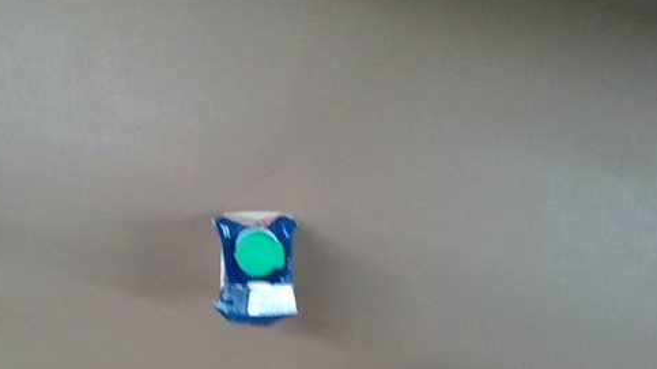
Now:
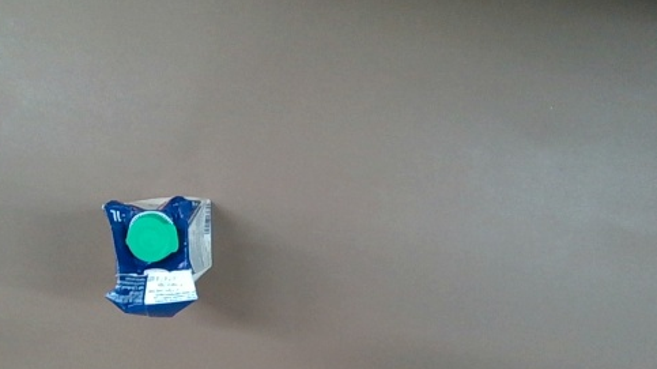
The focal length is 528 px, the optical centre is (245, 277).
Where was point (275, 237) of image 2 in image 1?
[352, 254]
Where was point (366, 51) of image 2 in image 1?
[452, 79]
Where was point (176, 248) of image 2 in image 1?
[281, 264]
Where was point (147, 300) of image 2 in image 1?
[250, 311]
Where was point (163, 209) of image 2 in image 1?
[268, 226]
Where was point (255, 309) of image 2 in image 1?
[328, 321]
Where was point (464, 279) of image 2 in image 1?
[535, 304]
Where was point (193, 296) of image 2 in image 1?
[294, 310]
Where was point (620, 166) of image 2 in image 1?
out of view
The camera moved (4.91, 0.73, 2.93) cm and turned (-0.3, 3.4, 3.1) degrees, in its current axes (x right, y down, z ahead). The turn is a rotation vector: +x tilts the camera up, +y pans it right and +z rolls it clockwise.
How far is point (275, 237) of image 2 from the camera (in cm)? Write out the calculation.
Match in image 1: (352, 254)
Lens distortion: small
Corrected for the turn = (352, 254) rotated by (0.3, -3.4, -3.1) degrees = (318, 247)
Disparity in x = 318 − 275 = 43 px
Pixels from centre = 318 − 245 = 73 px
Depth = (focal length × move right − pixels from centre × move ahead) ÷ disparity = (528 × 4.91 − 73 × 2.93) ÷ 43 = (2592.48 − 213.89) ÷ 43 = 2378.59 ÷ 43 = 55.3 cm
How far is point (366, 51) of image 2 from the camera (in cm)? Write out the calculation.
Match in image 1: (452, 79)
Lens distortion: small
Corrected for the turn = (452, 79) rotated by (0.3, -3.4, -3.1) degrees = (406, 70)
Disparity in x = 406 − 366 = 40 px
Pixels from centre = 406 − 245 = 161 px
Depth = (focal length × move right − pixels from centre × move ahead) ÷ disparity = (528 × 4.91 − 161 × 2.93) ÷ 40 = (2592.48 − 471.73) ÷ 40 = 2120.75 ÷ 40 = 53.0 cm
